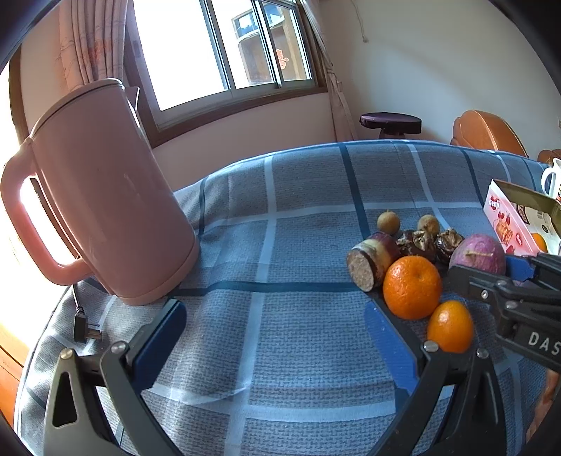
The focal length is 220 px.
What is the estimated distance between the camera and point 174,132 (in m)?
0.83

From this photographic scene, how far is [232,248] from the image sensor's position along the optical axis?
0.23 m

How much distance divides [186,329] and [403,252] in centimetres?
19.9

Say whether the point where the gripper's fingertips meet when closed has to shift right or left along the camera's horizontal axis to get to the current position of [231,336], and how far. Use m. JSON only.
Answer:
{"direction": "left", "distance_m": 0.032}

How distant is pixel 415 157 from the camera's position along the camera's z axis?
233 mm

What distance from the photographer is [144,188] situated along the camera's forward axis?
182mm

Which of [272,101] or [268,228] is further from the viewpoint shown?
[272,101]

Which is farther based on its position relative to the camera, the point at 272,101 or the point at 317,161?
the point at 272,101

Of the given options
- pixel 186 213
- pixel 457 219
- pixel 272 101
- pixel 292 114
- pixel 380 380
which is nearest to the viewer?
pixel 380 380

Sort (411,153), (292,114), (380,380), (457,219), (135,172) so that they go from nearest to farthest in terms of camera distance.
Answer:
(380,380) → (135,172) → (457,219) → (411,153) → (292,114)

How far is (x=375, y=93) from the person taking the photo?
5.680 feet

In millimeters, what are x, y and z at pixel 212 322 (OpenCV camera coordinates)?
(-50, 67, 160)

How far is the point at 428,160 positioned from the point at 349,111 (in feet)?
7.14

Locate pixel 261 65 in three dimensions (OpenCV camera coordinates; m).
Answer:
(-0.097, -1.306, 1.216)

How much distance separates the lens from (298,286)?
177mm

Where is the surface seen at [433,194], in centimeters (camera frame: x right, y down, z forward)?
(21.0, -6.0, 22.1)

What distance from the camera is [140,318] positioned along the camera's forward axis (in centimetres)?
18.4

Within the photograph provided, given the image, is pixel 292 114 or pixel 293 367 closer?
pixel 293 367

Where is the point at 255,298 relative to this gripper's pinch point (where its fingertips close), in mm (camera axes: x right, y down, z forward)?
(-16, 14, 45)

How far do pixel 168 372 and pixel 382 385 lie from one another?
157mm

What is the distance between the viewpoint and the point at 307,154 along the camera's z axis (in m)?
0.27

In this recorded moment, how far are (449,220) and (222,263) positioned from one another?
271 mm

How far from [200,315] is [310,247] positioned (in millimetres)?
126

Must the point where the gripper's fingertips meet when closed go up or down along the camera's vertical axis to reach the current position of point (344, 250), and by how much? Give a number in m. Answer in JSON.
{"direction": "up", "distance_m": 0.025}

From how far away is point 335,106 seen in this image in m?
1.84

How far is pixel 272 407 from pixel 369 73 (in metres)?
2.61

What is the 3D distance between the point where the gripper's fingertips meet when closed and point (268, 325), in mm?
40
